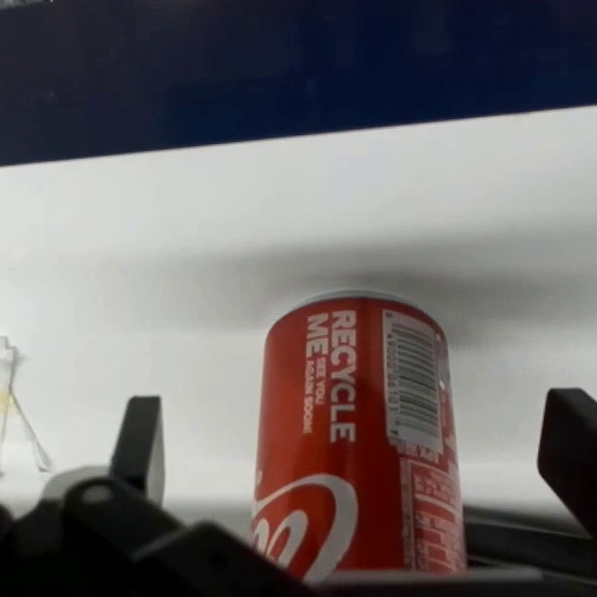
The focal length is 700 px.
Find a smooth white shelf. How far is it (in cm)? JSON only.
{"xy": [136, 233], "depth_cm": 19.4}
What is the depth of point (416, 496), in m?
0.173
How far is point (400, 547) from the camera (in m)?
0.164
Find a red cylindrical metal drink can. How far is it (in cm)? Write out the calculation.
Location: (357, 424)
Edges: (258, 440), (454, 432)
Size in the image = √((454 − 258)² + (440 − 432)²) = 196 px
Actual size ≈ 5.3 cm
Distance from the camera = focal length × actual size ÷ size in the image = 700 × 5.3 ÷ 196 = 18.9 cm
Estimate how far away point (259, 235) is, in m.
0.191
